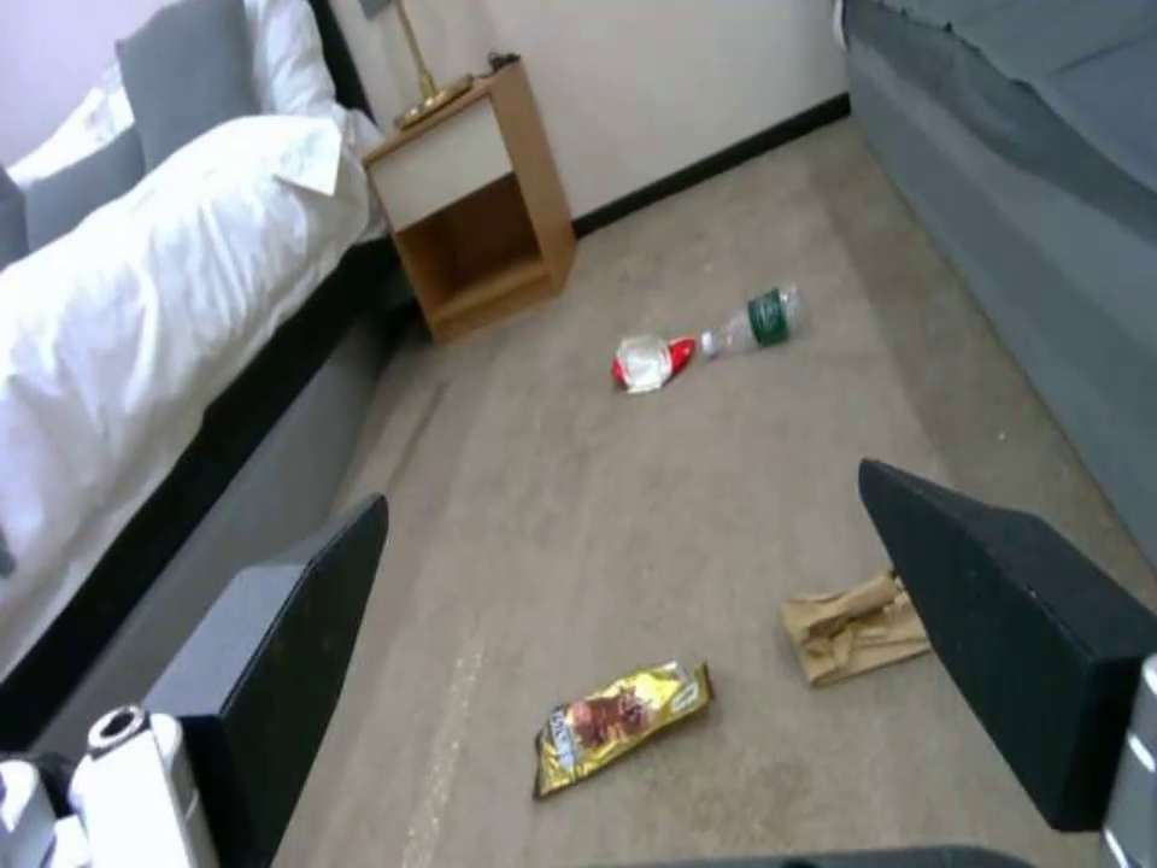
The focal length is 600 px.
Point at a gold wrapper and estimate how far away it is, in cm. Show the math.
Position in the image: (592, 731)
Edge pixels: (538, 760), (706, 668)
Size in the image = sqrt((706 - 538)^2 + (760 - 668)^2) = 192 px
True size: about 19.9 cm
Depth = focal length * true size / size in the image = 600 * 19.9 / 192 = 62.2 cm
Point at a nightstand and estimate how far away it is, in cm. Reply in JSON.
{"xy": [468, 188], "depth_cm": 153.8}
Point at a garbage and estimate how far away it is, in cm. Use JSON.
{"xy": [865, 628], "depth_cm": 57.2}
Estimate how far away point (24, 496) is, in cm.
73.6
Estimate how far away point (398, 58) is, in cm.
175.2
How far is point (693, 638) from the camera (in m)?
0.687
